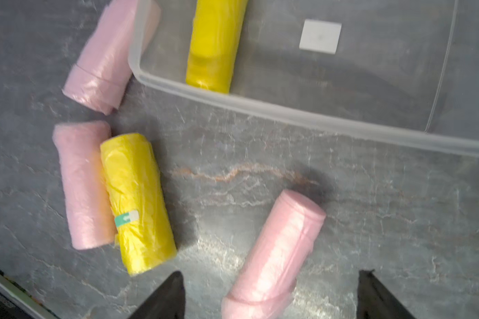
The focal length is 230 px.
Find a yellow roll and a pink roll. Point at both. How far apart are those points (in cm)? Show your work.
Yellow roll: at (146, 241), depth: about 24.0 cm
Pink roll: at (258, 298), depth: about 20.9 cm
Offset across the image: about 12.3 cm
Depth offset = 24.0 - 20.9 = 3.1 cm
Total distance = sqrt(offset across the image^2 + depth offset^2) = sqrt(12.3^2 + 3.1^2) = 12.7 cm
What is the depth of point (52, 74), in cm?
32.9
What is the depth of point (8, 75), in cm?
34.8
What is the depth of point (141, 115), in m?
0.295
